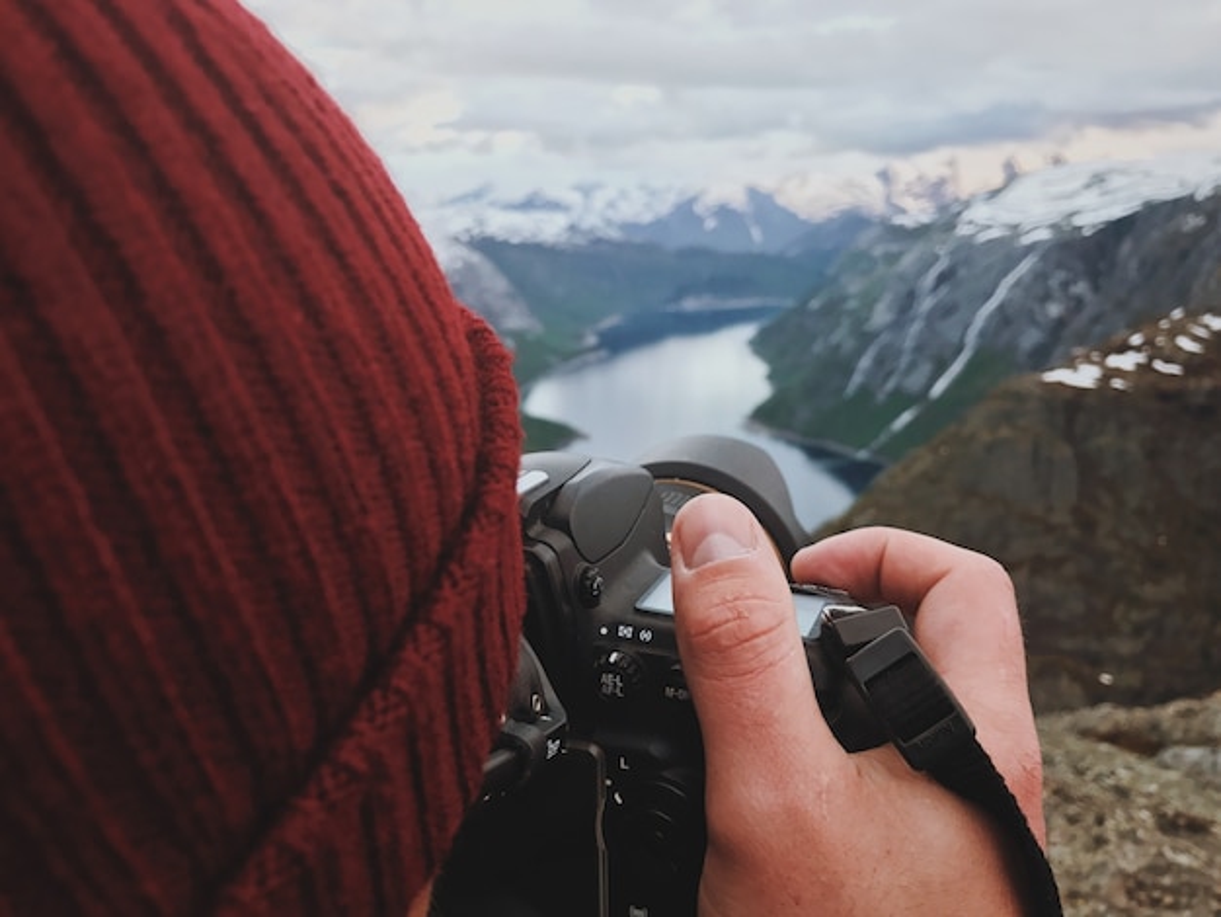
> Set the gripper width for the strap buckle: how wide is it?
0.017 m
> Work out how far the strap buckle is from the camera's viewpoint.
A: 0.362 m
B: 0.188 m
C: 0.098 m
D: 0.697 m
A
